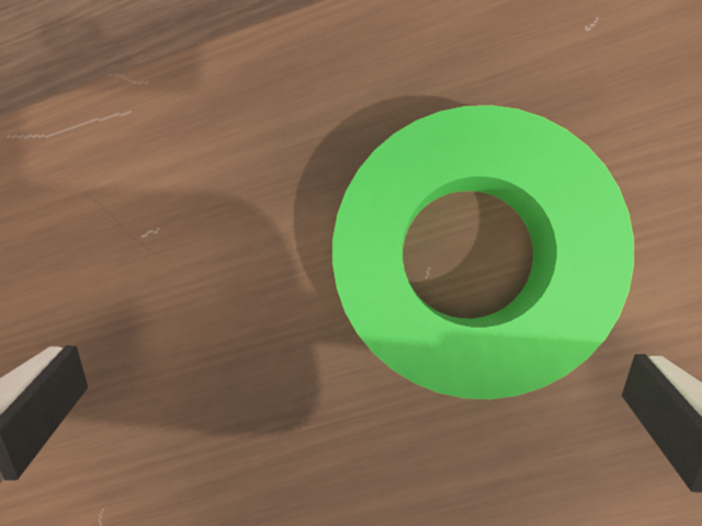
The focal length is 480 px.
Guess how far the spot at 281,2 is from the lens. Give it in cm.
76.5cm

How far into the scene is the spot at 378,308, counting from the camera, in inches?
4.1in

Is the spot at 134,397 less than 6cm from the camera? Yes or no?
no

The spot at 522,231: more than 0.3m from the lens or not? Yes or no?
no

